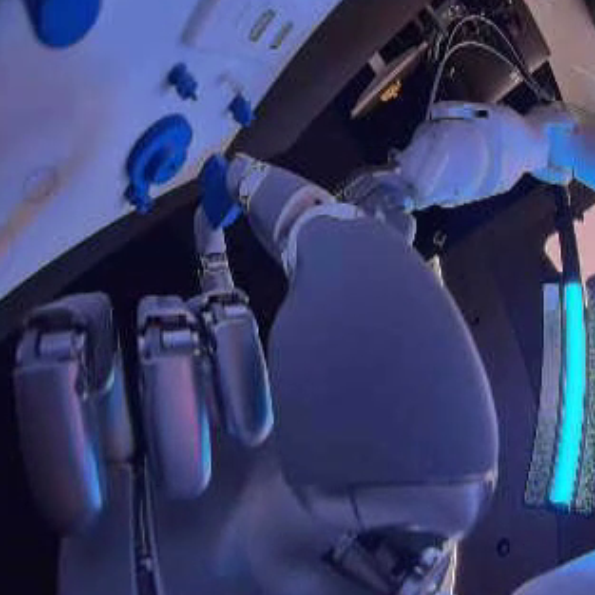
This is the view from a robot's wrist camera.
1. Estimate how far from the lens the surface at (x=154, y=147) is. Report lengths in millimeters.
It's about 161 mm away.
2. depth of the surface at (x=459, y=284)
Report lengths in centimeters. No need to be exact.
225 cm or so.
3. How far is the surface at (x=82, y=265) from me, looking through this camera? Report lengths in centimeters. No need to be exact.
24 cm or so.
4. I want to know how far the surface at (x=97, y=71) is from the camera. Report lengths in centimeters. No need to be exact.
Maybe 8 cm.
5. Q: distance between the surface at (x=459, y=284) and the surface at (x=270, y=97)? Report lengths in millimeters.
~2534 mm
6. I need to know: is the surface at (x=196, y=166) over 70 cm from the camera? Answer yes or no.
No.
